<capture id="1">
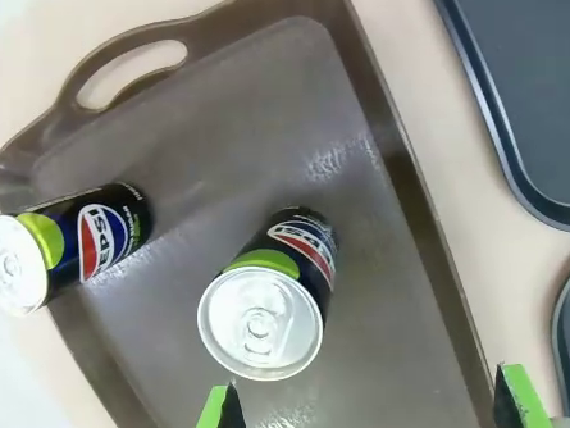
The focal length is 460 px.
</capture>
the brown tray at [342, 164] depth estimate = 27.7 centimeters
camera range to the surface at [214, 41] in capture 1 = 26.8 centimeters
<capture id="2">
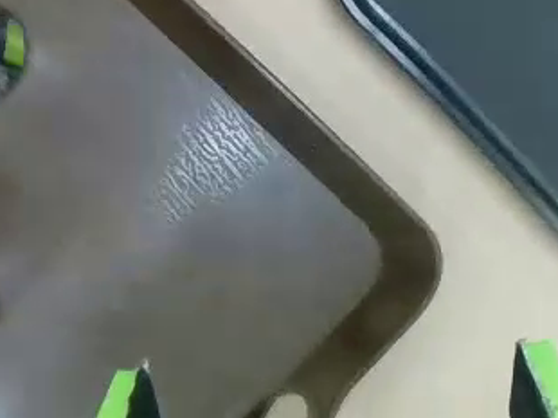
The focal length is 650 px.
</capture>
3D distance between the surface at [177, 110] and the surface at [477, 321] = 19.0 centimeters
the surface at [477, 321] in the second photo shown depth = 33.2 centimeters
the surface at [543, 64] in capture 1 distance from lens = 24.1 centimeters
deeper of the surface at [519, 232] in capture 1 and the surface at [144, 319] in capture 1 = The surface at [144, 319] in capture 1
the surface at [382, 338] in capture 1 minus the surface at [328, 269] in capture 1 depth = 7.9 centimeters
